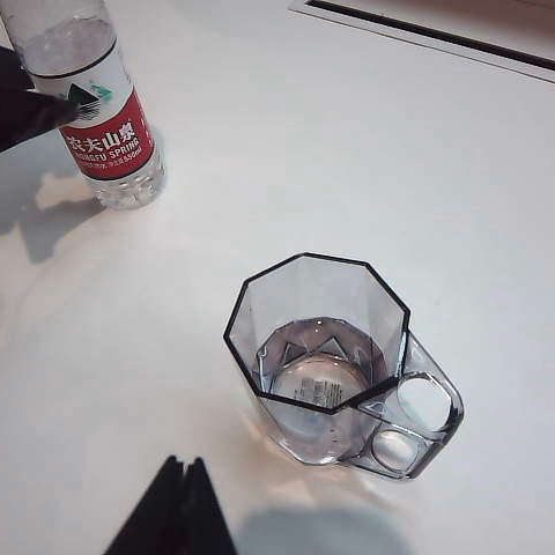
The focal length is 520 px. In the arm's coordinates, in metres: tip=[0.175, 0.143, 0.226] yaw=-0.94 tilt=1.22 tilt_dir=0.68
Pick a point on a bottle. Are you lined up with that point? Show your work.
Bottle: pixel (64, 39)
Spot straight below the gripper: below the picture
Gap right in the picture ≈ -0.108 m
Gap up in the picture ≈ 0.273 m
Picture right, in the arm's axes = (cos(yaw), sin(yaw)) = (cos(-0.94), sin(-0.94)) = (0.590, -0.808)
Picture up, in the arm's axes = (-sin(yaw), cos(yaw)) = (0.808, 0.590)
Move = gap right × picture right + gap up × picture up = -0.108 × (0.590, -0.808) + 0.273 × (0.808, 0.590) = (0.157, 0.248) m
New position = tip + move = (0.175, 0.143) + (0.157, 0.248) = (0.332, 0.391) m
Distance to move = √(0.157² + 0.248²) = 0.294 m
Lined up (within 0.02 m)? 0.294 ≥ 0.02, so no
